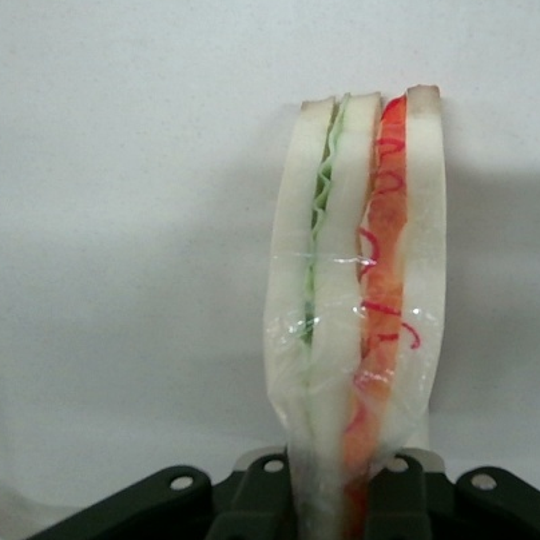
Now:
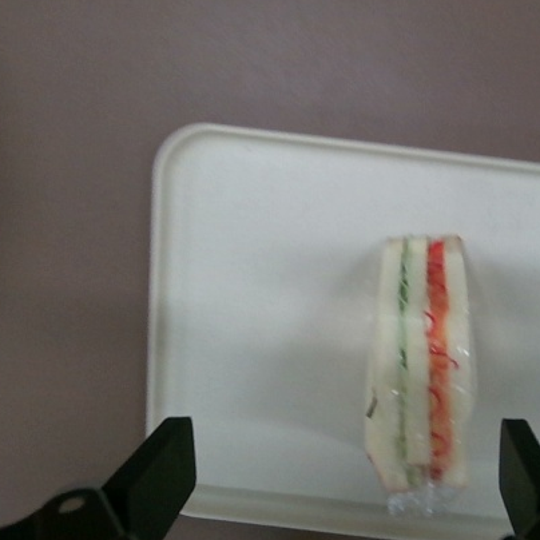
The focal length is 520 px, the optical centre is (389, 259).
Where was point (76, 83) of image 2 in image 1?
out of view
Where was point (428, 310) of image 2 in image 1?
[368, 229]
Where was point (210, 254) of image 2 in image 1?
out of view
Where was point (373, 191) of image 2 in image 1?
[263, 9]
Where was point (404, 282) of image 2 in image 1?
[326, 178]
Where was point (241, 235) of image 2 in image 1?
[34, 107]
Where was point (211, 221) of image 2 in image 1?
out of view
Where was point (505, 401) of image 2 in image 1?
[511, 365]
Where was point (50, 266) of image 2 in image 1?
out of view
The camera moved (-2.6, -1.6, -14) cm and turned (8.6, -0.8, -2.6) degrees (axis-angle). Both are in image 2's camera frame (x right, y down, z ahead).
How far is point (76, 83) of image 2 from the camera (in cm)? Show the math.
In image 1: out of view, so can't triangulate
Depth by eye ≈ 31.6 cm
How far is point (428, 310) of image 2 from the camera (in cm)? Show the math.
In image 1: (368, 229)
Lens distortion: small
Without the rotation = (368, 229) rotated by (-8.6, 0.8, 2.6) degrees = (375, 306)
Shift in x = 375 - 428 = -53 px
Pixels from centre = 375 - 389 = -14 px
Depth = (focal length * move right - pixels from centre * move ahead) / shift = (520 * (-2.6) - (-14) * (-14)) / (-53) = (-1352 - 196) / (-53) = -1548 / (-53) = 29.2 cm
